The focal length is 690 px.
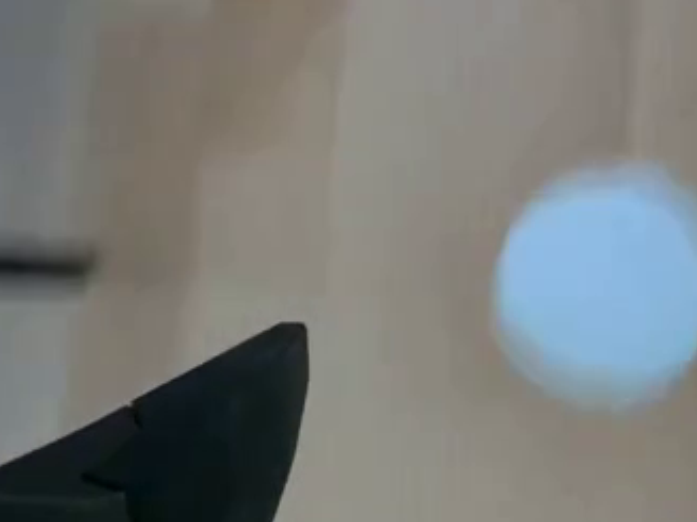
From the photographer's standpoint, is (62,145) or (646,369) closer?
(646,369)

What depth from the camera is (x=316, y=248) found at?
23.1 cm

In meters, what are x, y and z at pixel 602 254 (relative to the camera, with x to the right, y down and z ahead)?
(0.053, -0.001, 0.138)

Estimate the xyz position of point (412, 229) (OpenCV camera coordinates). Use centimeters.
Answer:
(2.1, -1.0, 22.0)

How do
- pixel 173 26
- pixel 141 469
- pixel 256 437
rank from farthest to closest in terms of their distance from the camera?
pixel 173 26
pixel 256 437
pixel 141 469

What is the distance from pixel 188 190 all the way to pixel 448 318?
0.10m

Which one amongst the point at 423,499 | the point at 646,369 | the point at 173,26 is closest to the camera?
the point at 646,369

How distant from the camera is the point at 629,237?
0.14 m

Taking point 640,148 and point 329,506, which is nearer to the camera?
point 640,148

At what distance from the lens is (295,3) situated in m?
0.23

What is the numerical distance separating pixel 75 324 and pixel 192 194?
6.5cm

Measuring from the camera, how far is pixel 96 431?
0.08 meters

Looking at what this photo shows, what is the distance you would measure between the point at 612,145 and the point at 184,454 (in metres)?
0.17

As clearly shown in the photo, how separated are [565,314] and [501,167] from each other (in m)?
0.08

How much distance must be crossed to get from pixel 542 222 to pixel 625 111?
79 millimetres

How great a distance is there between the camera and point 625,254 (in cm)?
13.7

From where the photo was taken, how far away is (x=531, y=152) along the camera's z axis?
0.677 ft

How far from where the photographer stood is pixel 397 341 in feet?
0.72

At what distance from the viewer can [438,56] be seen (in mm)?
217

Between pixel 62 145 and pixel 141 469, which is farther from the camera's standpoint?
pixel 62 145

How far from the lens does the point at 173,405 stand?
0.263ft

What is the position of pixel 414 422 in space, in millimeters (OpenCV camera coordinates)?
(21, 51, 218)

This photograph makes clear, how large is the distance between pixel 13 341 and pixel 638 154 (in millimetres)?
229
